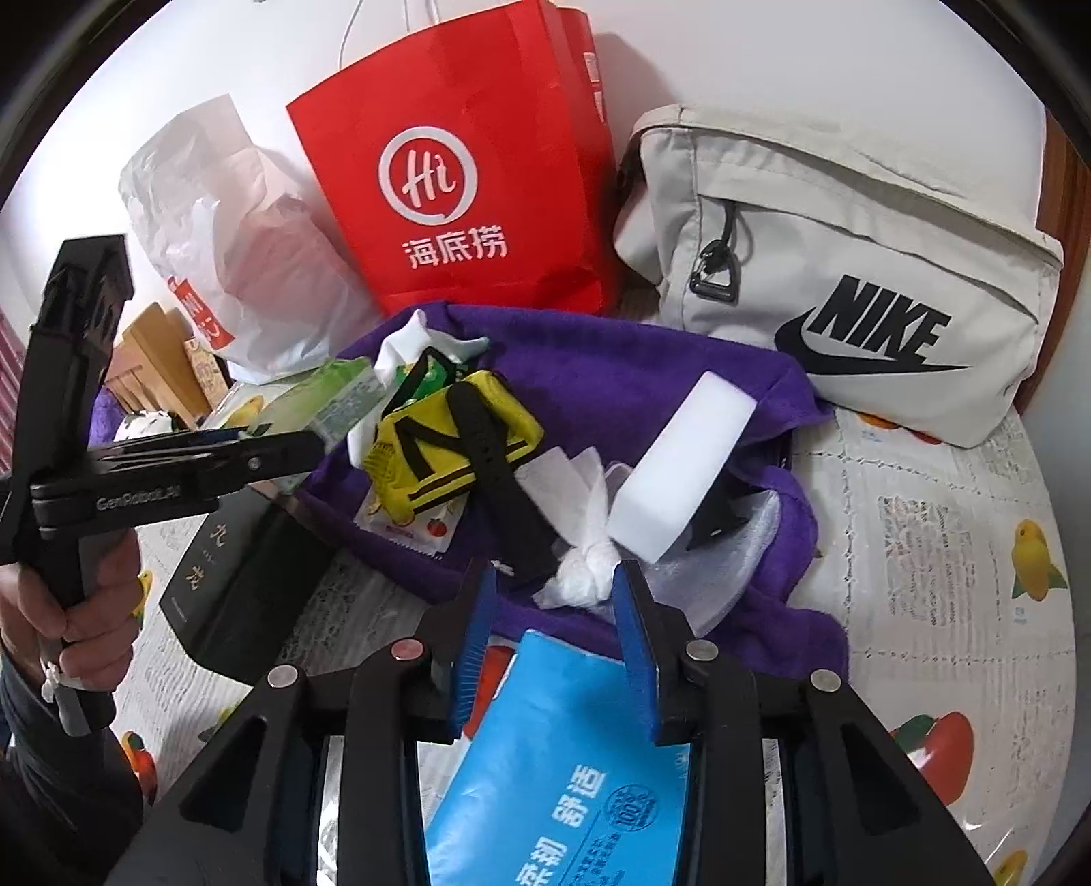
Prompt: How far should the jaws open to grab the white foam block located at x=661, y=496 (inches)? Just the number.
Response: 1.2

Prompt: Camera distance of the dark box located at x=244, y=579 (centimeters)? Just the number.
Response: 18.0

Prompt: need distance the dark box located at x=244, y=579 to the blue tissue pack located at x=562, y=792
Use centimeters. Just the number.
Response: 19.5

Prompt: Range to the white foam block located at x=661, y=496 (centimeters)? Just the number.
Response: 15.9

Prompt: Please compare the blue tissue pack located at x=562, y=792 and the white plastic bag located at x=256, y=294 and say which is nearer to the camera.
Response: blue tissue pack

